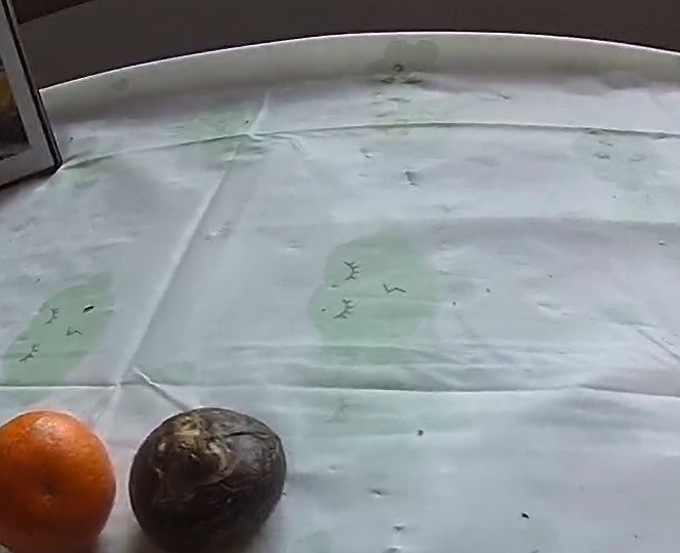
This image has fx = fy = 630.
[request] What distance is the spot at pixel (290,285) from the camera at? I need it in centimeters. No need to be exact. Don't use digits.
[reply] twenty-four centimetres
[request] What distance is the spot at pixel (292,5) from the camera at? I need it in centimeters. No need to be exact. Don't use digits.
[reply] sixty-six centimetres
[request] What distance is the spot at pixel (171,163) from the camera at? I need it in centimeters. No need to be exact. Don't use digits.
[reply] thirty-four centimetres
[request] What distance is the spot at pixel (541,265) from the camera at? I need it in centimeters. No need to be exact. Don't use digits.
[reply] twenty-three centimetres
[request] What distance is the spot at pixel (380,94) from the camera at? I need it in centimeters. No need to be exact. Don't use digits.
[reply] thirty-seven centimetres
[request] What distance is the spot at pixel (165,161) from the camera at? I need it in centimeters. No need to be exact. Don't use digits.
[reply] thirty-four centimetres
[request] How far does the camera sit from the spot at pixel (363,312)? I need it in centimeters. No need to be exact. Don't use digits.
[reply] twenty-two centimetres
